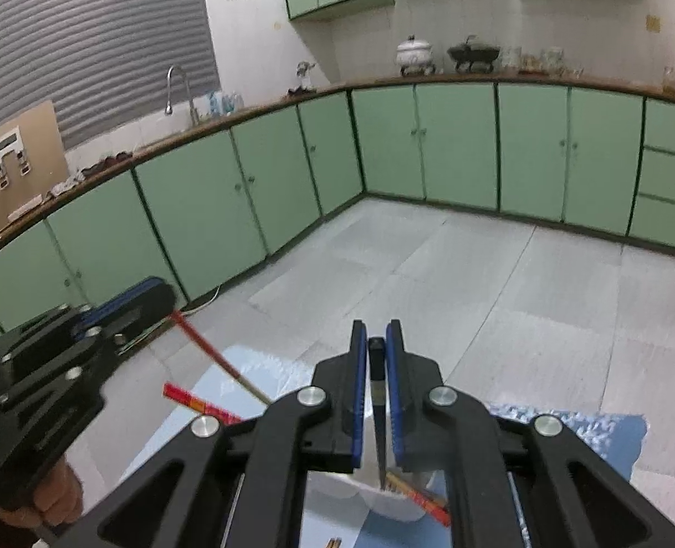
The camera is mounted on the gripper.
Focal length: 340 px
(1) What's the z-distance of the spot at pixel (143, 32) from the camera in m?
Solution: approx. 1.35 metres
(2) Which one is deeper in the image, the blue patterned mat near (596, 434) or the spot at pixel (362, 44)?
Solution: the spot at pixel (362, 44)
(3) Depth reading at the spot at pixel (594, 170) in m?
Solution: approx. 1.19 metres
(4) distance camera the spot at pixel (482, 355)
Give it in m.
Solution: approx. 1.04 metres
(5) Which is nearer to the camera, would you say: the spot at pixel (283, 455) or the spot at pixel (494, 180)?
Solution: the spot at pixel (283, 455)
